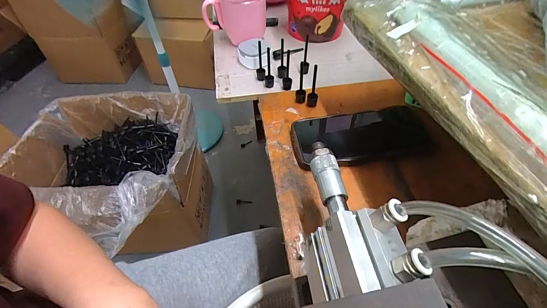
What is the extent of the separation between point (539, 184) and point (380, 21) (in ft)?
0.64

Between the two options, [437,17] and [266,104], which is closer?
[437,17]

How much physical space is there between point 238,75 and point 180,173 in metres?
0.34

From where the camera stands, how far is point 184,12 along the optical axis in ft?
4.47

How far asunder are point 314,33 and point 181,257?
44.5 centimetres

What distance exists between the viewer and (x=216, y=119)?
1.49 meters

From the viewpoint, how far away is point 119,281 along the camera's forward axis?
23.7cm

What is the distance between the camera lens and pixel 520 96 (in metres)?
0.16

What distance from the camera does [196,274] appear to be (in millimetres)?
392

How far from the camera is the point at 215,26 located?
51.0 cm

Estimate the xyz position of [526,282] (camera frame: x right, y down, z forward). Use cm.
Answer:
(17.6, 8.9, 18.8)

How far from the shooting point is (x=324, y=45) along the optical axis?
52.2cm

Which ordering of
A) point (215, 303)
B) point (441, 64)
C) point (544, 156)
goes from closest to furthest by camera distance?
1. point (544, 156)
2. point (441, 64)
3. point (215, 303)

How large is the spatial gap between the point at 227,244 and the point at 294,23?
41.3 centimetres

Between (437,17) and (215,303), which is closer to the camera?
(437,17)

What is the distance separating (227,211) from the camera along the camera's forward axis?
1129 mm

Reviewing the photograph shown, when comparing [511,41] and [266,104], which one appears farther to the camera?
[266,104]

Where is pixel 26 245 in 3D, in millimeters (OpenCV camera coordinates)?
(-229, 84, 251)

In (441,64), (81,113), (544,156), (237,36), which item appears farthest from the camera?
(81,113)

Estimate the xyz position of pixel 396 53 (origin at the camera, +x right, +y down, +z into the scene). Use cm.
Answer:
(10.7, -8.8, 23.7)

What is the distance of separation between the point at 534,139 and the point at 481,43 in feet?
0.38

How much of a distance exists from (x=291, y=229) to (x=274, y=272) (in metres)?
0.20

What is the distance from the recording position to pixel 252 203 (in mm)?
1119
